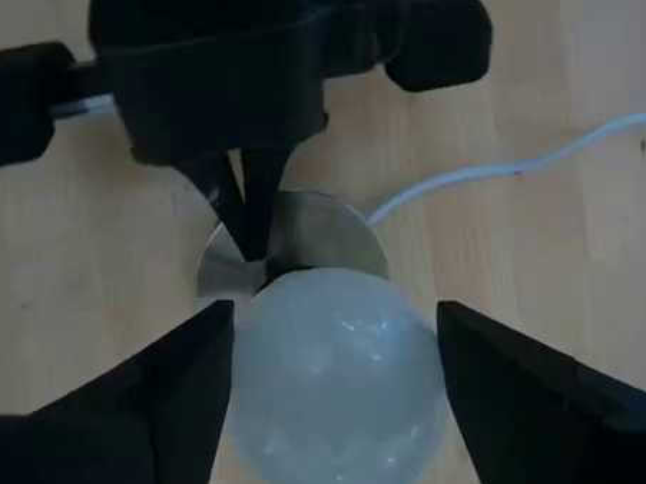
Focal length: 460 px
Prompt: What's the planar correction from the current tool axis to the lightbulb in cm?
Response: right 0.0 cm, then down 1.3 cm

